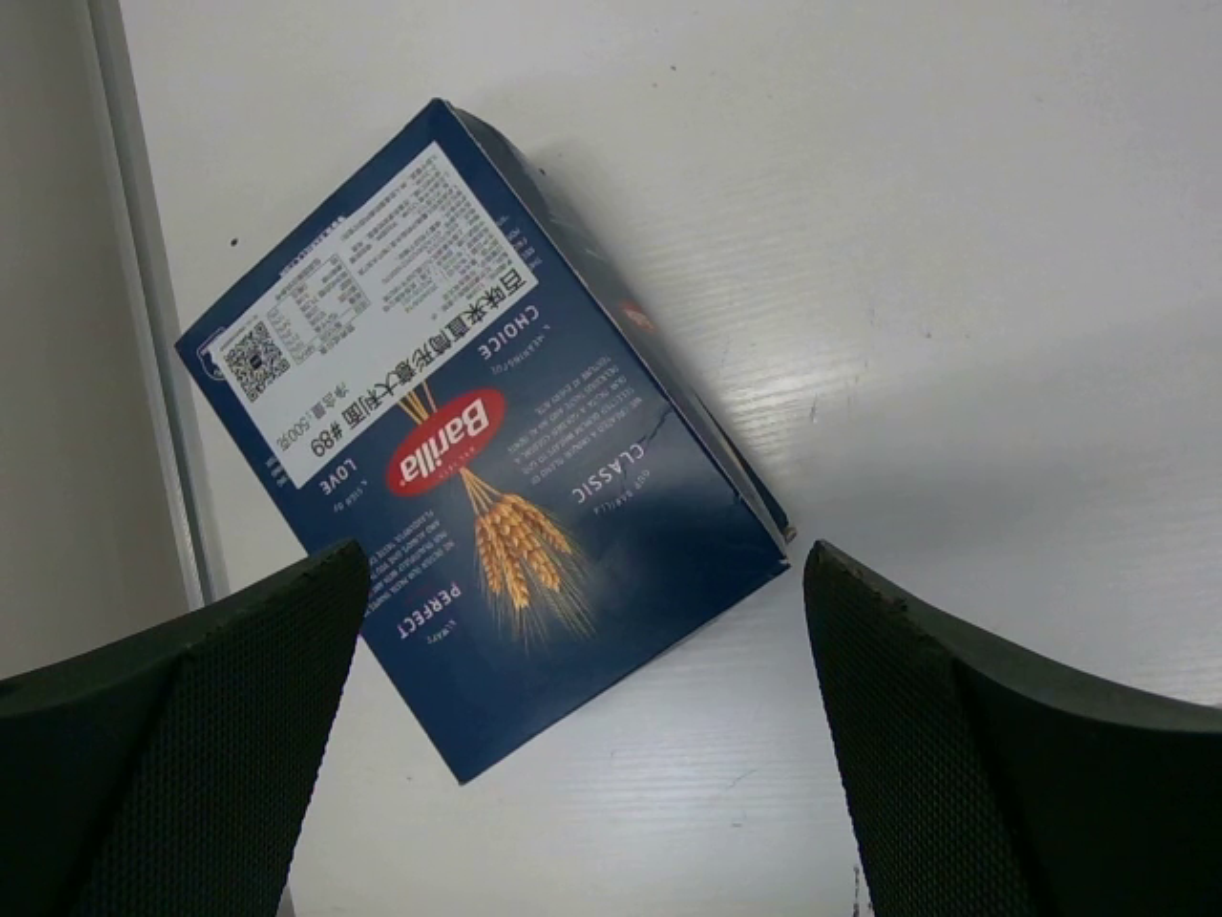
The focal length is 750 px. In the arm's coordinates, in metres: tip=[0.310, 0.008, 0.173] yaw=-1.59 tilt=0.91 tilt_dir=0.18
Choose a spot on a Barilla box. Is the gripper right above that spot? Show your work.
Barilla box: pixel (434, 373)
Going straight down, the gripper lands at: (664, 521)
Offset right in the image ≈ -0.078 m
Offset up in the image ≈ 0.049 m
Image right, in the arm's axes = (cos(yaw), sin(yaw)) = (cos(-1.59), sin(-1.59)) = (-0.019, -1.000)
Image up, in the arm's axes = (-sin(yaw), cos(yaw)) = (1.000, -0.019)
Move = offset right × image right + offset up × image up = -0.078 × (-0.019, -1.000) + 0.049 × (1.000, -0.019) = (0.050, 0.077) m
New position = tip + move = (0.310, 0.008) + (0.050, 0.077) = (0.360, 0.085) m
Distance to move = √(0.050² + 0.077²) = 0.092 m
Lined up (within 0.02 m)? 0.092 ≥ 0.02, so no
